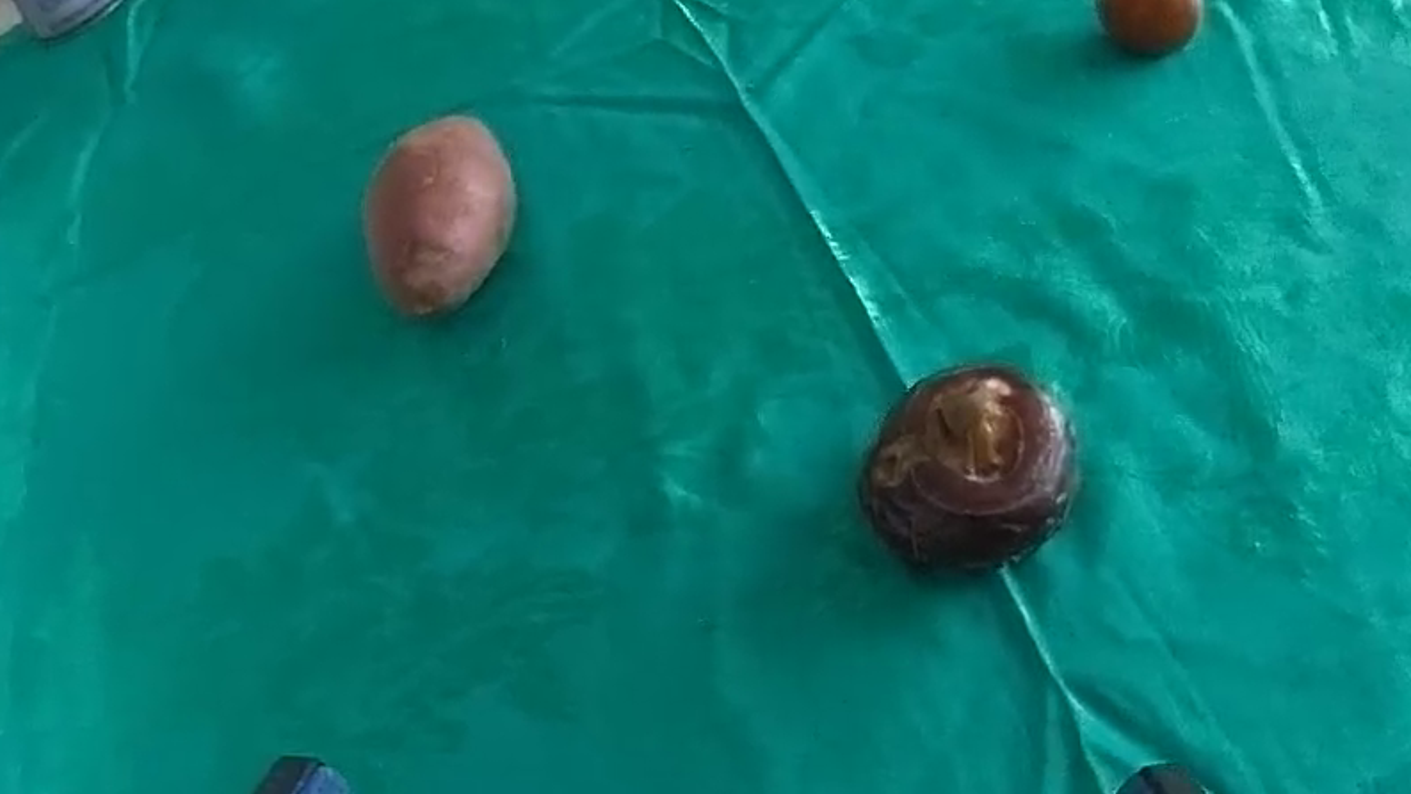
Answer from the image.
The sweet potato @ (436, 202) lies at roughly 26.2 centimeters from the camera.
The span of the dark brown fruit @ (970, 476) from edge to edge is 4.2 centimeters.
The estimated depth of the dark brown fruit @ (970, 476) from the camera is 20.2 centimeters.
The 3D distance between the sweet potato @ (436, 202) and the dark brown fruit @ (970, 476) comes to 14.9 centimeters.
